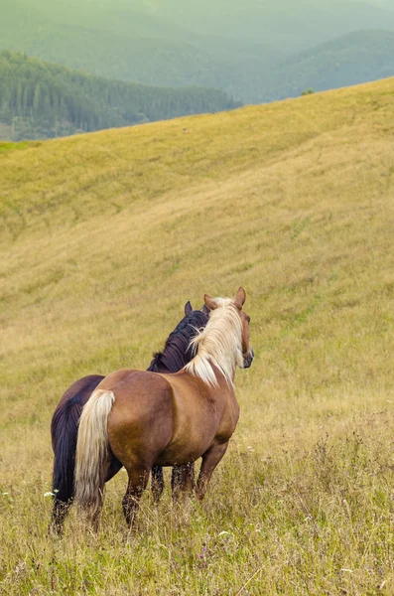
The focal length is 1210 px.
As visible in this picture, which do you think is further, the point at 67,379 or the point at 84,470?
the point at 67,379

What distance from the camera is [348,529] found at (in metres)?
9.42

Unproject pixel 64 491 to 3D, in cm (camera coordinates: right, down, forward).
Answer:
(-155, 224, 1406)

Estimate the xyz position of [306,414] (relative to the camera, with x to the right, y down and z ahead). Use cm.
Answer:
(216, 231, 2392)

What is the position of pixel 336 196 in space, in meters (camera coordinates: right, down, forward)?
(8.31, -6.04, 71.87)

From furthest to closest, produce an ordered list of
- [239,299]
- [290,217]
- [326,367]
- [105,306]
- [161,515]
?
1. [290,217]
2. [105,306]
3. [326,367]
4. [239,299]
5. [161,515]

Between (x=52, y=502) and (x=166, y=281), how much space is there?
145 feet

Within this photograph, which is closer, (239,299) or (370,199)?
(239,299)

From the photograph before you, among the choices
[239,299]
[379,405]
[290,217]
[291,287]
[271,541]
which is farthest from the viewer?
[290,217]

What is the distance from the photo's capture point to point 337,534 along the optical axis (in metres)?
9.20

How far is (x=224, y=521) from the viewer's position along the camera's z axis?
1202 cm

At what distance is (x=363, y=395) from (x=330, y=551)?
55.3 feet

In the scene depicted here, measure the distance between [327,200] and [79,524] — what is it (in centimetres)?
6116

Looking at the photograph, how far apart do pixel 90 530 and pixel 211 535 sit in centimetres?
109

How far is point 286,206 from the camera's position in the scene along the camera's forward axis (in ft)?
241

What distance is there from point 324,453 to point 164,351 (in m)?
3.29

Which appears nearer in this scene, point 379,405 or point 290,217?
point 379,405

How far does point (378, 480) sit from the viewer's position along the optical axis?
12.0 m

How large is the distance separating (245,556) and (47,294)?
5884 cm

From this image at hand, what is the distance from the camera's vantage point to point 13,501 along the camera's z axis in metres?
16.1

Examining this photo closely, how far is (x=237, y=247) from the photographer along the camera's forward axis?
63.4 metres

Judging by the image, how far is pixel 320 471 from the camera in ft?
44.1

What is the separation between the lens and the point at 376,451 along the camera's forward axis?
14.6 m
